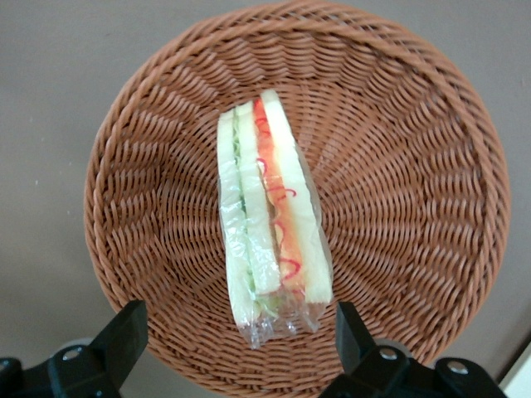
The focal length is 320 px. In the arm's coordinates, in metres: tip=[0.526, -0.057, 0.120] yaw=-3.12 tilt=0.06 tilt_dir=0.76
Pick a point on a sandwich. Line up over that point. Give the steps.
Sandwich: at (270, 220)
Spot straight below the gripper: (243, 306)
Gap right in the image ≈ 0.013 m
Gap up in the image ≈ 0.042 m
Image right, in the arm's axes = (cos(yaw), sin(yaw)) = (cos(-3.12), sin(-3.12)) = (-1.000, -0.022)
Image up, in the arm's axes = (-sin(yaw), cos(yaw)) = (0.022, -1.000)
Move = gap right × image right + gap up × image up = 0.013 × (-1.000, -0.022) + 0.042 × (0.022, -1.000) = (-0.012, -0.042) m
New position = tip + move = (0.526, -0.057) + (-0.012, -0.042) = (0.514, -0.099) m
Length of the move = √((-0.012)² + (-0.042)²) = 0.044 m
Lined up to begin with (within 0.02 m)? 0.044 ≥ 0.02, so no
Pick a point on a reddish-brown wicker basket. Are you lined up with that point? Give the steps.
Reddish-brown wicker basket: at (415, 165)
Spot straight below the gripper: (243, 306)
Gap right in the image ≈ 0.124 m
Gap up in the image ≈ 0.062 m
Image right, in the arm's axes = (cos(yaw), sin(yaw)) = (cos(-3.12), sin(-3.12)) = (-1.000, -0.022)
Image up, in the arm's axes = (-sin(yaw), cos(yaw)) = (0.022, -1.000)
Move = gap right × image right + gap up × image up = 0.124 × (-1.000, -0.022) + 0.062 × (0.022, -1.000) = (-0.123, -0.065) m
New position = tip + move = (0.526, -0.057) + (-0.123, -0.065) = (0.403, -0.122) m
Length of the move = √((-0.123)² + (-0.065)²) = 0.139 m
Lined up (within 0.02 m)? 0.139 ≥ 0.02, so no
